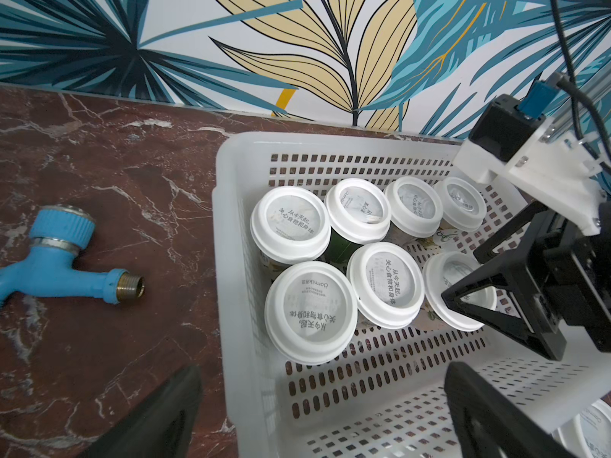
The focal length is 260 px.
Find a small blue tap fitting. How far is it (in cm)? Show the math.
Location: (50, 262)
Endpoints: (51, 205), (55, 297)
Size in pixels = √((55 - 51)² + (297 - 205)²) = 92 px
Physical size ≈ 7.1 cm
Distance from the camera = focal length · physical size / size in pixels = 260 · 7.1 / 92 = 20.1 cm
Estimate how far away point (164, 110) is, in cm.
36.1
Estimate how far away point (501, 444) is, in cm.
6.8
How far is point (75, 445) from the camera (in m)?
0.177
